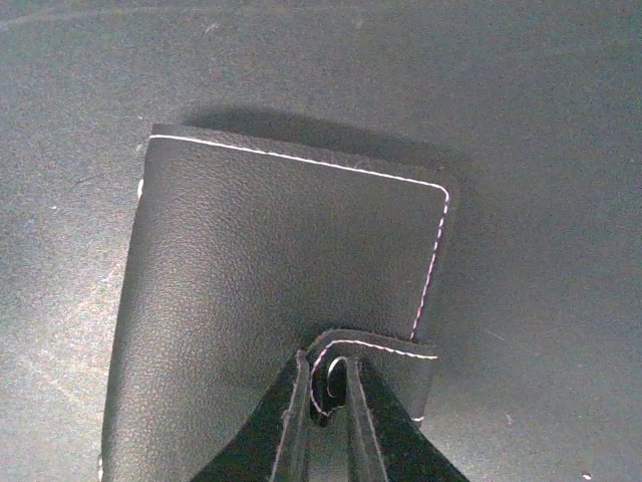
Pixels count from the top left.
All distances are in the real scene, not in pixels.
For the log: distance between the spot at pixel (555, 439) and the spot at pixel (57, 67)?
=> About 179 mm.
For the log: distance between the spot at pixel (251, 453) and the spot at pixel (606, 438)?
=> About 116 mm.
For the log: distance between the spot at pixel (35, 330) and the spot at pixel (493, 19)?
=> About 158 mm.
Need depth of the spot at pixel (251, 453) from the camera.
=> Maybe 56 mm.
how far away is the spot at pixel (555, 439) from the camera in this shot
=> Roughly 115 mm.
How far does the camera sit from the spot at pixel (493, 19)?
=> Looks like 105 mm.
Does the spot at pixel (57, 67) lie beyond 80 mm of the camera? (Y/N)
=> Y
